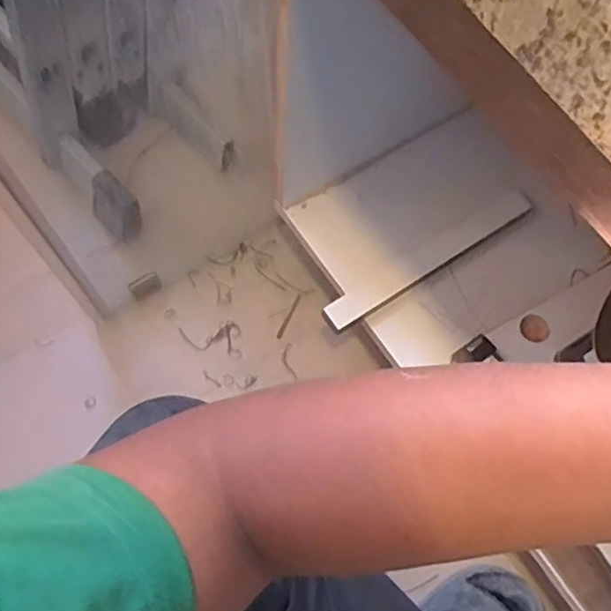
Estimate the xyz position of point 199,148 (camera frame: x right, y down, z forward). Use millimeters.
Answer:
(-190, -281, 1118)

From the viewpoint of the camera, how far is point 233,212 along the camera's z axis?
3.453ft

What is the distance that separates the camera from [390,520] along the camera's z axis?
24.0 centimetres

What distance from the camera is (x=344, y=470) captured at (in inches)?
9.55

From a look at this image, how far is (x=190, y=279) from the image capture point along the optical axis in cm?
92.0

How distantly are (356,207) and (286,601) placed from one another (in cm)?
49.7

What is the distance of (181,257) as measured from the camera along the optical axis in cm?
116.0

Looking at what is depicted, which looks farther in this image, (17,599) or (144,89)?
(144,89)

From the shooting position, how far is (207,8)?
1.781 ft

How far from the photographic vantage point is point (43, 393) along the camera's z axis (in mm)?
915

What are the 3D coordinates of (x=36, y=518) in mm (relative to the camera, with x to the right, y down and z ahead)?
(-101, 80, 227)

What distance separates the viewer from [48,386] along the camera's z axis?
91.3cm

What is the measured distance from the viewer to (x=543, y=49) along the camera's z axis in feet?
0.918

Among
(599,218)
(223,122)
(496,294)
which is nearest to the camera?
(599,218)

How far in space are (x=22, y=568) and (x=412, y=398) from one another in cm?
15.6

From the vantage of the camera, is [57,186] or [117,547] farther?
[57,186]

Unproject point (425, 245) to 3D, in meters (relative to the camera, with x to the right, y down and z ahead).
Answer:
(0.156, -0.077, 0.801)

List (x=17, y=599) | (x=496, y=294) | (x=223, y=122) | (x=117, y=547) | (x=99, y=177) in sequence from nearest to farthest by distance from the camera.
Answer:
(x=17, y=599) < (x=117, y=547) < (x=496, y=294) < (x=99, y=177) < (x=223, y=122)

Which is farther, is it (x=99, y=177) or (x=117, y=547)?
(x=99, y=177)

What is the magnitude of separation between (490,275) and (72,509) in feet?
2.218

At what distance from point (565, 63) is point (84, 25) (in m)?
0.747

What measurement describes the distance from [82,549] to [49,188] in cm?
86.8

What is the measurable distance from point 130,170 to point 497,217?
600 mm
